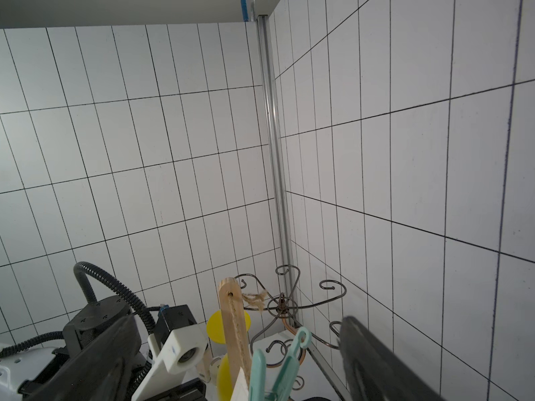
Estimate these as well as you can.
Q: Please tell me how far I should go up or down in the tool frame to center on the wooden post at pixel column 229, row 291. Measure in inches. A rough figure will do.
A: 5 in down.
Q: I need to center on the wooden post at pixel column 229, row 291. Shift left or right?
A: Left.
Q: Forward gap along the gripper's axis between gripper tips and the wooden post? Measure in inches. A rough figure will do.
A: 5 in.
